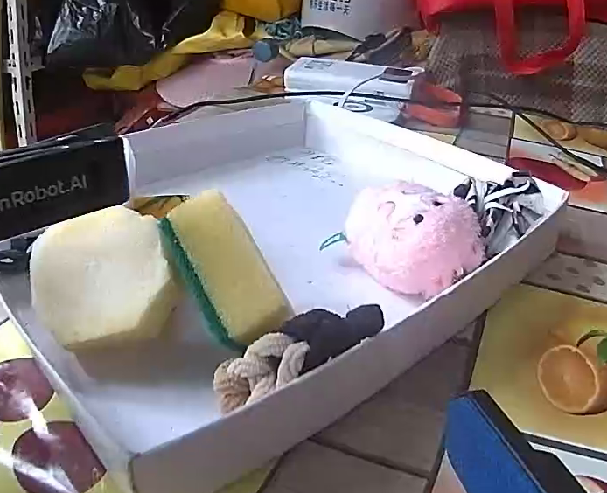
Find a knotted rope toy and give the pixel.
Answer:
(289,349)

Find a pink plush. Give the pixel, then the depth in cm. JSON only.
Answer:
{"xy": [411, 239], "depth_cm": 25.9}

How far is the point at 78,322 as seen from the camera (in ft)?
0.667

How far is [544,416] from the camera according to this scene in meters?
0.209

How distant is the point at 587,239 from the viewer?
347 millimetres

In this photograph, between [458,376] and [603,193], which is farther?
[603,193]

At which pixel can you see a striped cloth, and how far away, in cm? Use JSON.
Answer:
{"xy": [503, 200], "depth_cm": 30.3}

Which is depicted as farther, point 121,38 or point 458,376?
point 121,38

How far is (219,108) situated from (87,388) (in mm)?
400

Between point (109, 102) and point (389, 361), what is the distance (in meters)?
1.128

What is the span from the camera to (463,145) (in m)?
0.506

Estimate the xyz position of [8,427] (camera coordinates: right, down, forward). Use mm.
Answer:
(-116, 75, 185)

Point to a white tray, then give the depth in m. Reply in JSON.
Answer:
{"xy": [271, 121], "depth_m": 0.443}

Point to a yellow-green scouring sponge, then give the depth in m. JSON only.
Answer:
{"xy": [227, 266], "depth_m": 0.201}

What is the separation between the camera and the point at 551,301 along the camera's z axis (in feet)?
0.930

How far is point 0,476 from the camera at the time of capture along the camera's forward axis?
0.165m

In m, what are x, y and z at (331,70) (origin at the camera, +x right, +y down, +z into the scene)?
(0.036, -0.197, 0.586)

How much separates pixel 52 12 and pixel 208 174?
749 millimetres

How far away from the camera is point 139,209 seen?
0.931 ft

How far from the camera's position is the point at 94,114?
3.685 ft

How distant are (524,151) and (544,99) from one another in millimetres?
245

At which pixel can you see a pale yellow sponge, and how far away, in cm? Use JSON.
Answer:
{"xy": [101, 279], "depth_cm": 20.8}

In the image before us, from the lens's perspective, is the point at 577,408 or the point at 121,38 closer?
the point at 577,408
